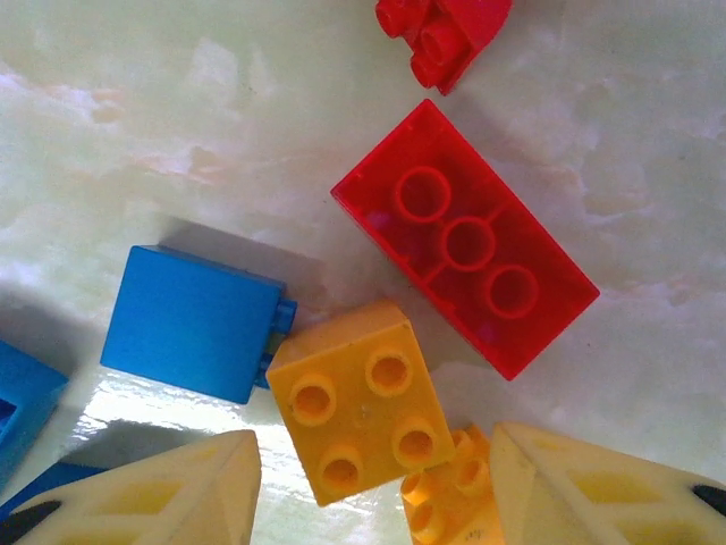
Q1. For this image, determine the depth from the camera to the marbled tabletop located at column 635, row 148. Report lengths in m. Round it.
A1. 0.13 m

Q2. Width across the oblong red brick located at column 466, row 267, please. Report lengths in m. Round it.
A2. 0.03 m

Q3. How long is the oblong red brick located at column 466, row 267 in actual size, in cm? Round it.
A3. 6 cm

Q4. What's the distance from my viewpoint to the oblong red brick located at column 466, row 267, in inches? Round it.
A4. 4 in

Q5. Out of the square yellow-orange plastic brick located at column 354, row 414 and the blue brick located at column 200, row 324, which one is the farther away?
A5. The blue brick

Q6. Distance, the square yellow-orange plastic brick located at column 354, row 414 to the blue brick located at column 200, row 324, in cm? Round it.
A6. 5 cm

